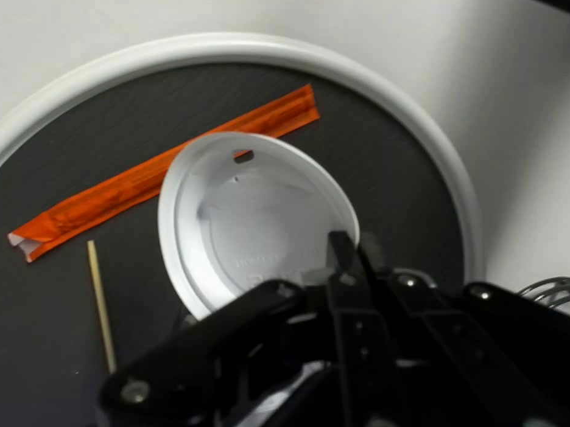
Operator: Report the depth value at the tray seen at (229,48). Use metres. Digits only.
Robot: 0.301
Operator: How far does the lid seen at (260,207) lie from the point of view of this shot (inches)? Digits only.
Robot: 7.1
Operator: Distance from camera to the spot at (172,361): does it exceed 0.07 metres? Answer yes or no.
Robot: yes
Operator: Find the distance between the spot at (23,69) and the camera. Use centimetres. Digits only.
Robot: 27.5
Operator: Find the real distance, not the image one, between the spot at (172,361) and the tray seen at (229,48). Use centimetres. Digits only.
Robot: 25.4
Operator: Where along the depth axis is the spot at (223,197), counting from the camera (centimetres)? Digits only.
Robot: 18.5
